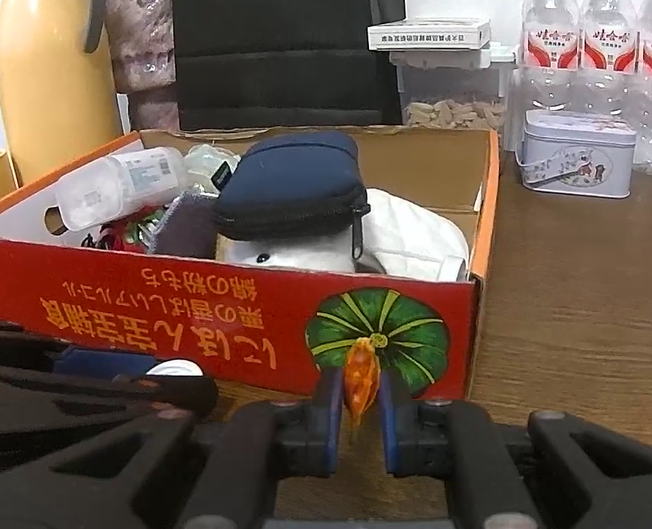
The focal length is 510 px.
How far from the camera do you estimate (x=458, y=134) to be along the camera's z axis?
14.49 inches

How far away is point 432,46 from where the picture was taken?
0.399 m

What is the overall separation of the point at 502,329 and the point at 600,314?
0.063m

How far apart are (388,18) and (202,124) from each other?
0.806 ft

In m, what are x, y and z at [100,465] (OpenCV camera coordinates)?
(-0.037, 0.033, 0.074)

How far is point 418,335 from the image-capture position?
0.194 meters

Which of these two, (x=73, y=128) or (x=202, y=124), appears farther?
(x=202, y=124)

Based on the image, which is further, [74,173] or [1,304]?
[74,173]

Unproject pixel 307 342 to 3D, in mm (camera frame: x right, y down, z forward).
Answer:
(-8, 33, 213)

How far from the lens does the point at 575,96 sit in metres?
0.460

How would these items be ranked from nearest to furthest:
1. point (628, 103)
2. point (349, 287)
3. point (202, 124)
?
point (349, 287), point (628, 103), point (202, 124)

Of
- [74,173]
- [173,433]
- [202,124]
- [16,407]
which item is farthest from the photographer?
[202,124]

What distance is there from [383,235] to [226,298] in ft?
0.316

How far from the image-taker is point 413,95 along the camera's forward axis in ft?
1.514

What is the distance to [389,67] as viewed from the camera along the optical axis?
47.1 centimetres

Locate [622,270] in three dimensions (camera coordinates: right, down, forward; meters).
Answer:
(0.199, 0.005, 0.305)

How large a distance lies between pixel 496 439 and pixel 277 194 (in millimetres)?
160

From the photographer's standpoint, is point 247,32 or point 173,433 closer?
point 173,433

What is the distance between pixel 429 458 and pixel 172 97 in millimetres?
605

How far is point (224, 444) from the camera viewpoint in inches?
3.07

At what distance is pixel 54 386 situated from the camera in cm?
13.0

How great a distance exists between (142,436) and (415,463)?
0.049 m

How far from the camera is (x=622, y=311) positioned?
0.870 ft
